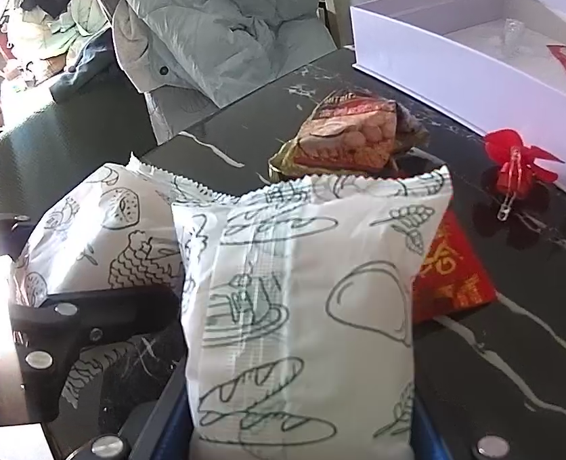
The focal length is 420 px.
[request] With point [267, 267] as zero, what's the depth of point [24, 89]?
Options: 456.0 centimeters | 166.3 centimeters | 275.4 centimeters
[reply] 166.3 centimeters
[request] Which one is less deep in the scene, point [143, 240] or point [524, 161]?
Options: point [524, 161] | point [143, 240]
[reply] point [143, 240]
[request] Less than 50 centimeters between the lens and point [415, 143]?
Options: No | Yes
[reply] Yes
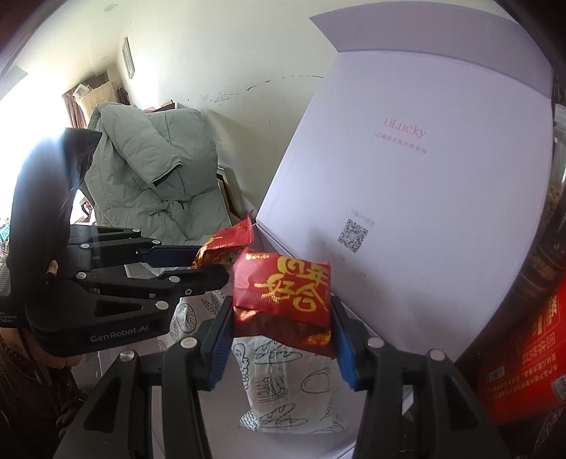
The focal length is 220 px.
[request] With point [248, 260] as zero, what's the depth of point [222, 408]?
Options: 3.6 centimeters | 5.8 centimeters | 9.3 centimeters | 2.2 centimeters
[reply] 3.6 centimeters
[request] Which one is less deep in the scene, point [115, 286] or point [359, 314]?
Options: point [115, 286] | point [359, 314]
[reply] point [115, 286]
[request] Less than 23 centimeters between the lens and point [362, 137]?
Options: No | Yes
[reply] Yes
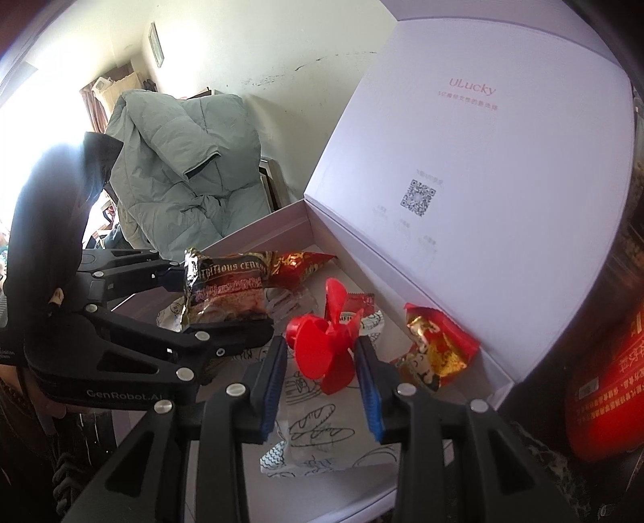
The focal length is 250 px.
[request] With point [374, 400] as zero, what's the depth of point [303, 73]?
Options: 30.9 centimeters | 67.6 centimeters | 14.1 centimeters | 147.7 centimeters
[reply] 30.9 centimeters
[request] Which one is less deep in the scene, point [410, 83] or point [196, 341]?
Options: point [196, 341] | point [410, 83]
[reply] point [196, 341]
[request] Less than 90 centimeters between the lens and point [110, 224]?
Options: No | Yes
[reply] No
